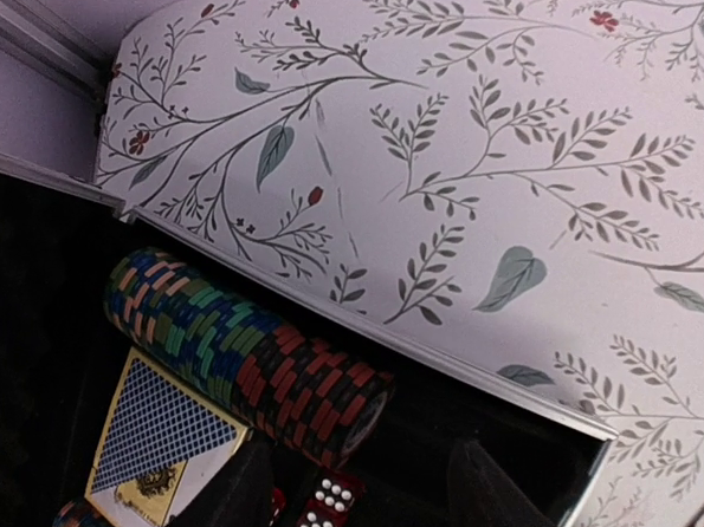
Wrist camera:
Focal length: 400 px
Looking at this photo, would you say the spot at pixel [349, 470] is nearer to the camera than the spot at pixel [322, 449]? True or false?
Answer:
False.
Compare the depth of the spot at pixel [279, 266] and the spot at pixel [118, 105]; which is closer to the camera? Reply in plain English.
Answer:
Going with the spot at pixel [279, 266].
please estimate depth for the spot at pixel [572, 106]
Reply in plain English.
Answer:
The depth is 15.0 cm.
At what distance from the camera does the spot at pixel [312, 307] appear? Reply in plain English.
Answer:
Its depth is about 13.0 cm.
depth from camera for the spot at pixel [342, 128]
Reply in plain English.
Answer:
It's about 17.3 cm away.
